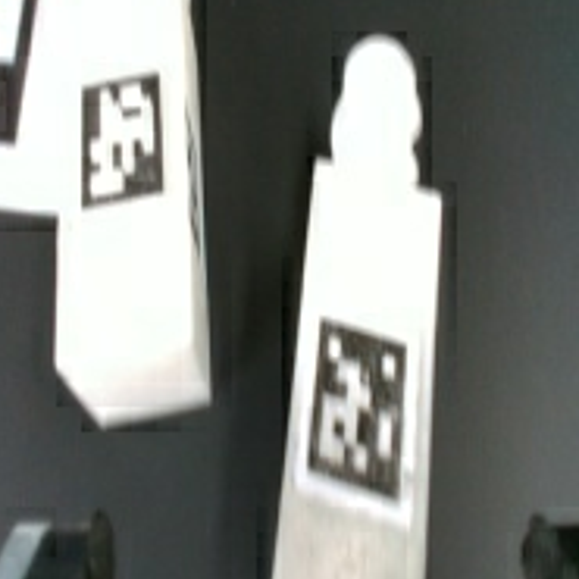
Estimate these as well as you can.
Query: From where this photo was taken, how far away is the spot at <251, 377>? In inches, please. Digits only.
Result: 5.4
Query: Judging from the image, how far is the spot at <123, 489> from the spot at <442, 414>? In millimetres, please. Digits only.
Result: 87
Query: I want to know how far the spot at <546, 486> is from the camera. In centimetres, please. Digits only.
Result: 13.2
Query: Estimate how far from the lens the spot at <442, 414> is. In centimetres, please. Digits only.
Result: 13.6
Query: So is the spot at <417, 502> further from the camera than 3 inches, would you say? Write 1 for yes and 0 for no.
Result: 1
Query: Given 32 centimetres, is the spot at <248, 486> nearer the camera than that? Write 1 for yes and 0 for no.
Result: 1
